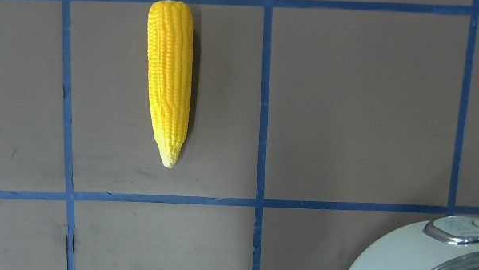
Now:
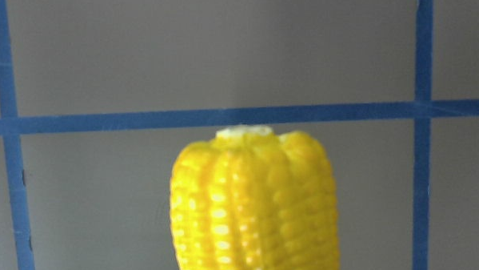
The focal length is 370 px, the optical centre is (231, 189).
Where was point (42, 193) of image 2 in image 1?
[78, 31]
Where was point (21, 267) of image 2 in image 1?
[64, 69]
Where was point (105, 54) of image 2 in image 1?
out of view
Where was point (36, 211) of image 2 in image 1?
[74, 40]
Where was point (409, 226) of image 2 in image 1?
[260, 63]
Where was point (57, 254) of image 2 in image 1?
[83, 63]
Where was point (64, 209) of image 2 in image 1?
[88, 40]
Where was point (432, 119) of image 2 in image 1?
[273, 7]
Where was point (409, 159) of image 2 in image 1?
[260, 27]
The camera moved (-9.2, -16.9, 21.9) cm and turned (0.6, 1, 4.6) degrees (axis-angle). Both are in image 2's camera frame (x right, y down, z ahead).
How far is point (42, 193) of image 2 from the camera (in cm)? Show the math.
Same point in image 1: (78, 31)
Lens distortion: small
With the camera's turn undone = (78, 31) rotated by (-0.6, -1, -4.6) degrees = (59, 47)
Parallax in y = 47 - 193 = -146 px
Pixels from centre = 47 - 189 = -142 px
Depth = (focal length × move down - pixels from centre × move ahead) / parallax = (370 × (-16.9) - (-142) × 21.9) / (-146) = (-6253 - (-3109.8)) / (-146) = -3143.2 / (-146) = 21.5 cm
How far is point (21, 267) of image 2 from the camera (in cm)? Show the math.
Same point in image 1: (64, 69)
Lens distortion: small
With the camera's turn undone = (64, 69) rotated by (-0.6, -1, -4.6) degrees = (48, 86)
Parallax in y = 86 - 267 = -181 px
Pixels from centre = 86 - 189 = -103 px
Depth = (focal length × move down - pixels from centre × move ahead) / parallax = (370 × (-16.9) - (-103) × 21.9) / (-181) = (-6253 - (-2255.7)) / (-181) = -3997.3 / (-181) = 22.1 cm
